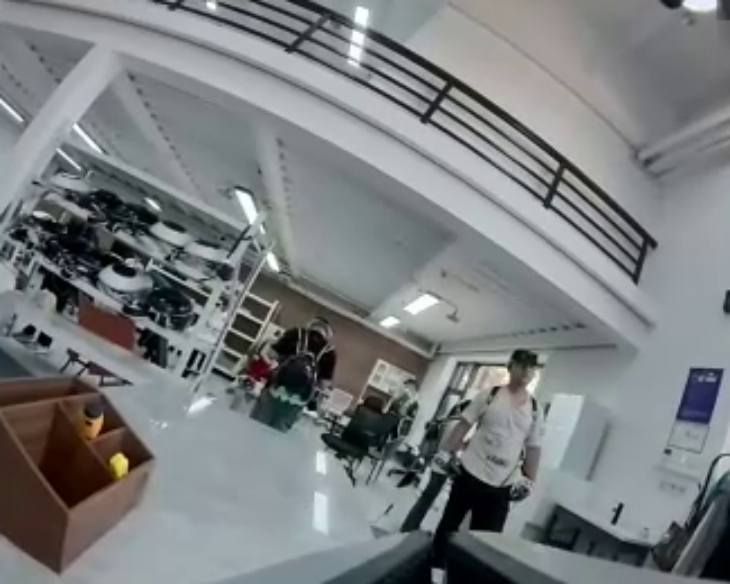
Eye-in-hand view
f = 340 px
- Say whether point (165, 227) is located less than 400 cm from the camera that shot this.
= yes
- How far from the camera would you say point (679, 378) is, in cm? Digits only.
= 200.3
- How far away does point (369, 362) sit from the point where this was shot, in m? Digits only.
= 5.353
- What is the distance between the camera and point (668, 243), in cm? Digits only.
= 282.2
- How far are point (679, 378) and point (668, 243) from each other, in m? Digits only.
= 1.652
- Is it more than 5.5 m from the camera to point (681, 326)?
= no
